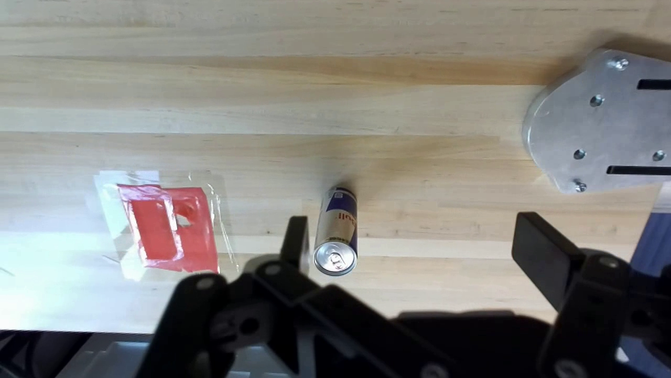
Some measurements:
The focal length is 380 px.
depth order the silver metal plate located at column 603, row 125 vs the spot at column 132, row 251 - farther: The spot at column 132, row 251.
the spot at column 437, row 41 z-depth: 45.8 centimetres.
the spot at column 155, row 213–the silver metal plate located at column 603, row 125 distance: 63.2 centimetres.
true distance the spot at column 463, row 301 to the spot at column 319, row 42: 47.1 centimetres.
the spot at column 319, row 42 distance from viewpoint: 46.4 centimetres.
